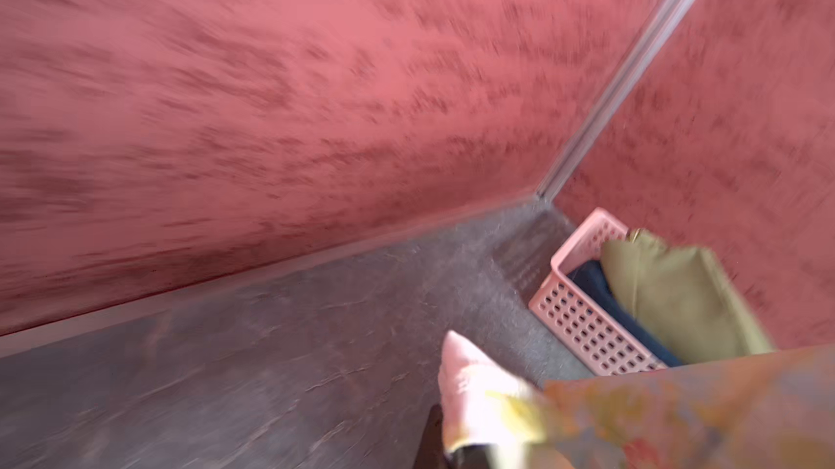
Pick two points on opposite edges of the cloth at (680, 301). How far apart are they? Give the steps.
True size ≈ 12.0 cm
Edges: (643, 326), (724, 273)
Size in pixels = sqrt((724 - 643)^2 + (326 - 273)^2) = 97 px
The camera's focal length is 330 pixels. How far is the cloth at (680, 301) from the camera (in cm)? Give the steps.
Depth = focal length * true size / size in pixels = 330 * 12.0 / 97 = 40.8 cm
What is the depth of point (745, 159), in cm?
55.4
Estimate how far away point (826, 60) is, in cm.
47.5
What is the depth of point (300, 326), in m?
0.33
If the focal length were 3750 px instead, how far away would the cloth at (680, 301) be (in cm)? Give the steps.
Depth = focal length * true size / size in pixels = 3750 * 12.0 / 97 = 463.9 cm
